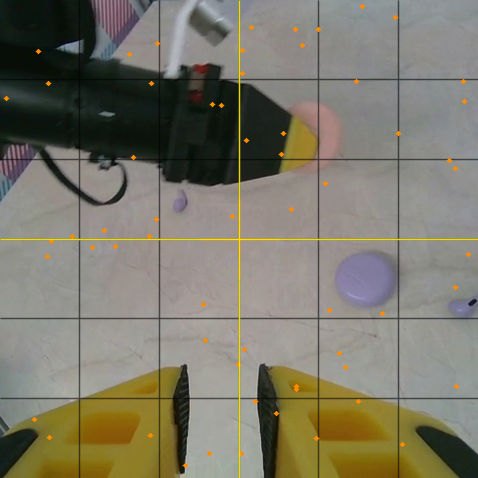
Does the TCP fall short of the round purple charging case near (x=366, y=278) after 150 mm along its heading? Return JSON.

{"estimate": true}

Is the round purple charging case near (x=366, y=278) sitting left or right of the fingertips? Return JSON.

{"estimate": "right"}

